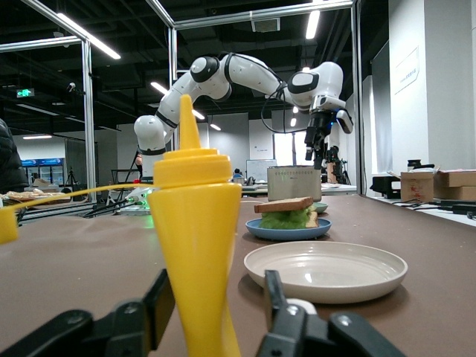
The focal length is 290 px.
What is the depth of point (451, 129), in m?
2.819
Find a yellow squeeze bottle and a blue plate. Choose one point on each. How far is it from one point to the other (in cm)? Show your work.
Yellow squeeze bottle: at (195, 204), depth: about 11.6 cm
Blue plate: at (308, 233), depth: about 58.6 cm
Gap in the image plane: about 18.6 cm
Depth gap = 58.6 - 11.6 = 47.0 cm
Total distance = sqrt(gap in the image plane^2 + depth gap^2) = sqrt(18.6^2 + 47.0^2) = 50.5 cm
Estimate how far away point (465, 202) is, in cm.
107.0
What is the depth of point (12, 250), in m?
0.577
